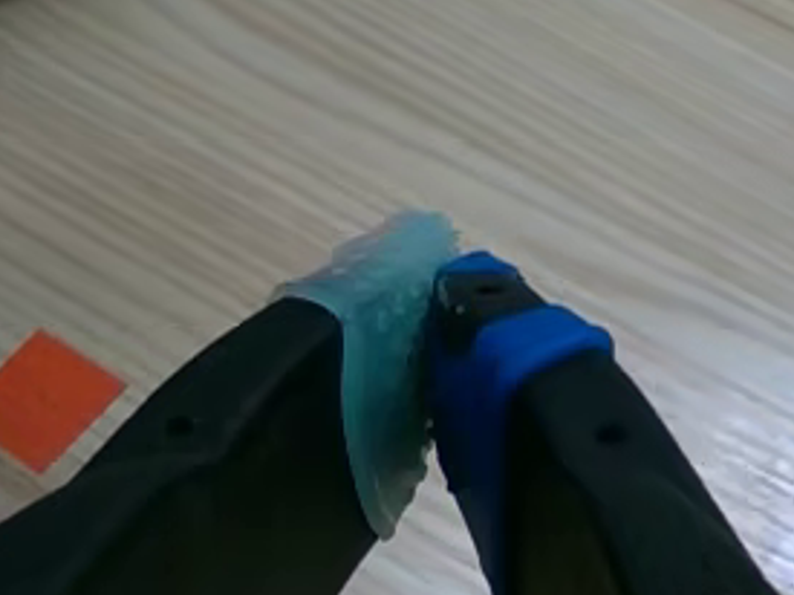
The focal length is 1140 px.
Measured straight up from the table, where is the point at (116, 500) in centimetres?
10.4
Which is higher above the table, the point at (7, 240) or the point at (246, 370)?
point at (246, 370)
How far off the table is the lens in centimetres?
18.4
